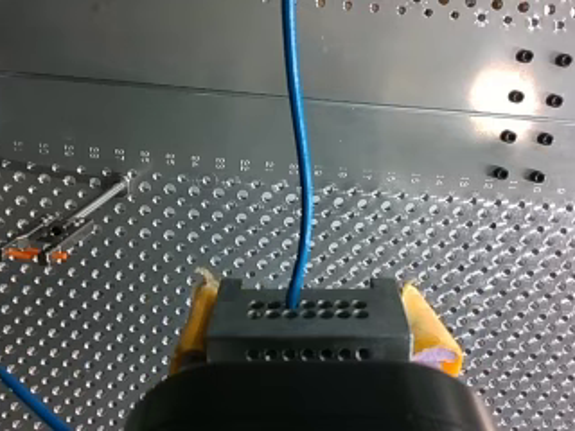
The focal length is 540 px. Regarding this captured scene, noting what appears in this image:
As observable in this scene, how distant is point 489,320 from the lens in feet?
1.566

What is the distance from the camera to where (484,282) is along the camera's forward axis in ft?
1.532

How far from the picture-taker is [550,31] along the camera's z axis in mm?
407

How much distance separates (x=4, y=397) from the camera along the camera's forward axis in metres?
0.506

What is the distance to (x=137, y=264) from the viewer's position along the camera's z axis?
1.533 ft

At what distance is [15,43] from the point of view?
1.360 ft

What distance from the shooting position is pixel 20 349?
1.604 ft

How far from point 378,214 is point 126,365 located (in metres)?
0.265

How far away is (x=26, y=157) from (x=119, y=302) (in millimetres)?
142

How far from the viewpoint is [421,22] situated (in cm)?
40.7

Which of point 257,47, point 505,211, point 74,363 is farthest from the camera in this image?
point 74,363

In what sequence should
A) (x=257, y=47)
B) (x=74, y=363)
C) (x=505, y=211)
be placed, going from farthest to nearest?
1. (x=74, y=363)
2. (x=505, y=211)
3. (x=257, y=47)

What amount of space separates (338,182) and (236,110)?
0.100 meters

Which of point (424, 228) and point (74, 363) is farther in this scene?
point (74, 363)

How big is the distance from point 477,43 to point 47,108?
13.10 inches

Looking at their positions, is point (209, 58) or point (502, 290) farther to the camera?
point (502, 290)

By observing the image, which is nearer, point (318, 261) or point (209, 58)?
point (209, 58)

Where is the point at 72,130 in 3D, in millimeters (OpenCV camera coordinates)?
(-169, -67, 433)

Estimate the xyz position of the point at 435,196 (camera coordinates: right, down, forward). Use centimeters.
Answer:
(12.3, -1.6, 44.5)

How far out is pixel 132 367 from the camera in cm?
49.5

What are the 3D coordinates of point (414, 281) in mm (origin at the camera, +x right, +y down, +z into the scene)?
(110, 57, 468)

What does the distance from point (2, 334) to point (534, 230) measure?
1.547 ft

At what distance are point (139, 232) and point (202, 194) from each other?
63 mm
